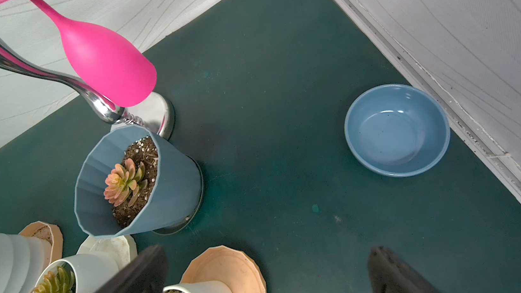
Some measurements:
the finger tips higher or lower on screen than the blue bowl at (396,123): lower
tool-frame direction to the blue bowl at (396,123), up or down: down
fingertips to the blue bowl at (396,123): 29.9 cm
